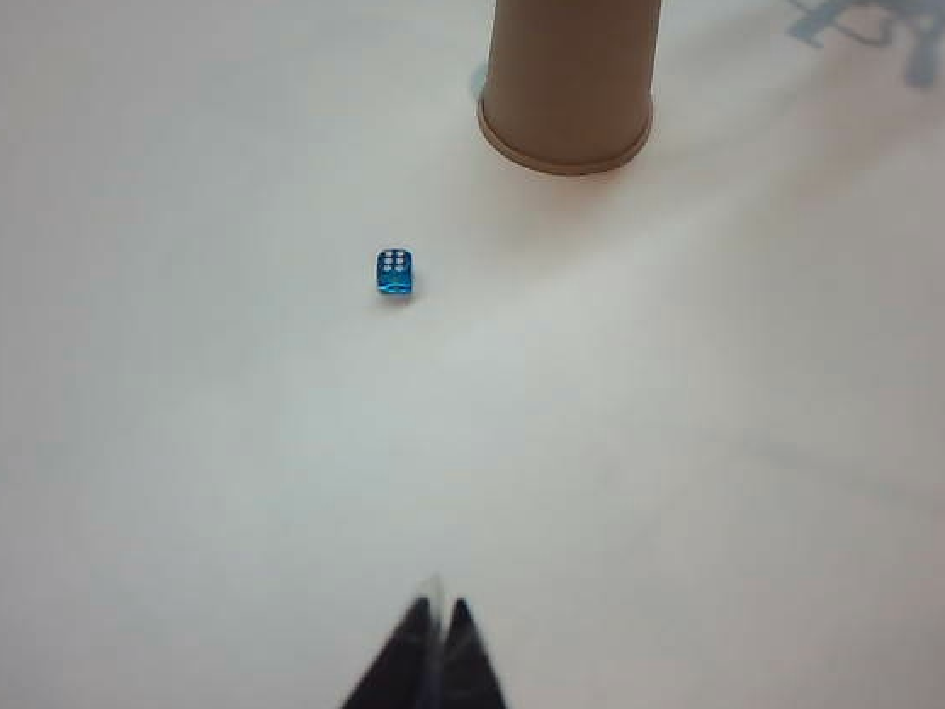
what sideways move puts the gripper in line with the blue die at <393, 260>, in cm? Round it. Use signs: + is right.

-3

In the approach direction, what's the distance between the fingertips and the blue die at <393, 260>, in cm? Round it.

17

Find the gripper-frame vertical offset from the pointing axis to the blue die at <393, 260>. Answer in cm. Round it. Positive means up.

-3

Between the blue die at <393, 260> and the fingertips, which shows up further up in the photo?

the blue die at <393, 260>

